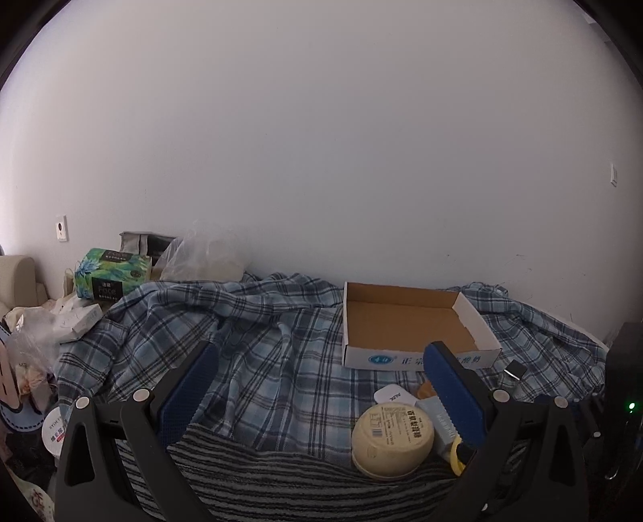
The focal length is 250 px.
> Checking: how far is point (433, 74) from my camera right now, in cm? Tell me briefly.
The depth of point (433, 74) is 39.8 cm.
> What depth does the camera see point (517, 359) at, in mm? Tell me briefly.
The distance from the camera to point (517, 359) is 275 mm.
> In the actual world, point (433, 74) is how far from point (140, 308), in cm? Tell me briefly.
The segment joining point (433, 74) and point (140, 308) has a length of 74.3 cm.
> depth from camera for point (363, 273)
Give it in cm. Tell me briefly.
Measured from the camera, point (363, 273) is 52.9 cm away.
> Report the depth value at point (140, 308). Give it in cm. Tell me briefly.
Measured from the camera, point (140, 308) is 27.7 cm away.
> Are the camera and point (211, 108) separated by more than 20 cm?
yes
